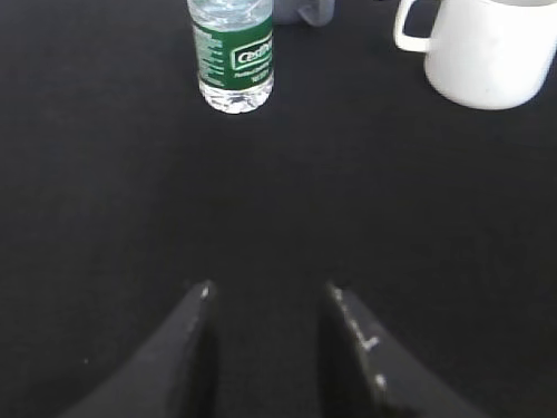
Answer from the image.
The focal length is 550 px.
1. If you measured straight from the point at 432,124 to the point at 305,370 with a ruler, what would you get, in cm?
That's roughly 21.8 centimetres.
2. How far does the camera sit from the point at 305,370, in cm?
Its depth is about 29.8 centimetres.
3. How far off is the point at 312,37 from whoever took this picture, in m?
Estimated at 0.489 metres.
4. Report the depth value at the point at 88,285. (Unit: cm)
Depth: 32.6 centimetres.
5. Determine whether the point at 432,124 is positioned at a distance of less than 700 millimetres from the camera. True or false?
true
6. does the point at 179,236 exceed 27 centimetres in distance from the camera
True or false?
true
